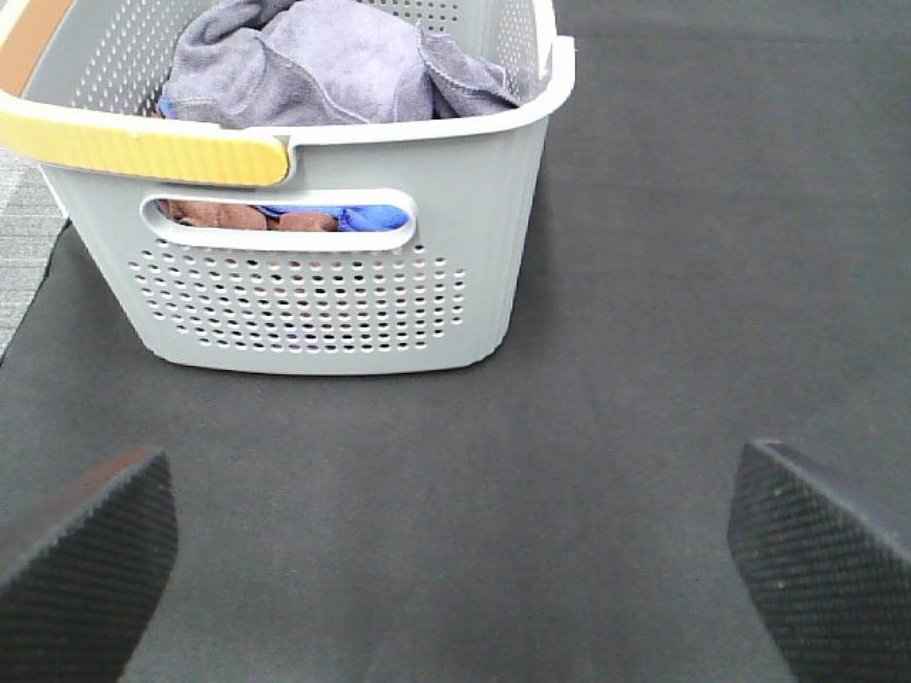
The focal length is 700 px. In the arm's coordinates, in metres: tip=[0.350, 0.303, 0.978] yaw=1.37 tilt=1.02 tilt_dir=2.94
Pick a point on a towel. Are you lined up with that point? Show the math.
Towel: at (329, 64)
Going straight down, the gripper lands: below the image
Offset right in the image ≈ -0.083 m
Offset up in the image ≈ 0.397 m
Image right, in the arm's axes = (cos(yaw), sin(yaw)) = (cos(1.37), sin(1.37)) = (0.199, 0.980)
Image up, in the arm's axes = (-sin(yaw), cos(yaw)) = (-0.980, 0.199)
Move = offset right * image right + offset up * image up = -0.083 * (0.199, 0.980) + 0.397 * (-0.980, 0.199) = (-0.406, -0.002) m
Target = tip + move = (0.350, 0.303) + (-0.406, -0.002) = (-0.056, 0.301) m
Distance to move = sqrt((-0.406)^2 + (-0.002)^2) = 0.406 m
Lined up (within 0.02 m)? 0.406 >= 0.02, so no
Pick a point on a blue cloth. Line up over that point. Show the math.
Blue cloth: at (373, 219)
Going straight down, the gripper lands: below the image
Offset right in the image ≈ -0.043 m
Offset up in the image ≈ 0.257 m
Image right, in the arm's axes = (cos(yaw), sin(yaw)) = (cos(1.37), sin(1.37)) = (0.199, 0.980)
Image up, in the arm's axes = (-sin(yaw), cos(yaw)) = (-0.980, 0.199)
Move = offset right * image right + offset up * image up = -0.043 * (0.199, 0.980) + 0.257 * (-0.980, 0.199) = (-0.260, 0.009) m
Target = tip + move = (0.350, 0.303) + (-0.260, 0.009) = (0.090, 0.312) m
Distance to move = sqrt((-0.260)^2 + 0.009^2) = 0.260 m
Lined up to begin with (within 0.02 m)? 0.260 >= 0.02, so no
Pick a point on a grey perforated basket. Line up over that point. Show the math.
Grey perforated basket: at (315, 285)
Going straight down, the gripper lands: below the image
Offset right in the image ≈ -0.065 m
Offset up in the image ≈ 0.179 m
Image right, in the arm's axes = (cos(yaw), sin(yaw)) = (cos(1.37), sin(1.37)) = (0.199, 0.980)
Image up, in the arm's axes = (-sin(yaw), cos(yaw)) = (-0.980, 0.199)
Move = offset right * image right + offset up * image up = -0.065 * (0.199, 0.980) + 0.179 * (-0.980, 0.199) = (-0.188, -0.028) m
Target = tip + move = (0.350, 0.303) + (-0.188, -0.028) = (0.162, 0.275) m
Distance to move = sqrt((-0.188)^2 + (-0.028)^2) = 0.190 m
Lined up to begin with (within 0.02 m)? 0.190 >= 0.02, so no
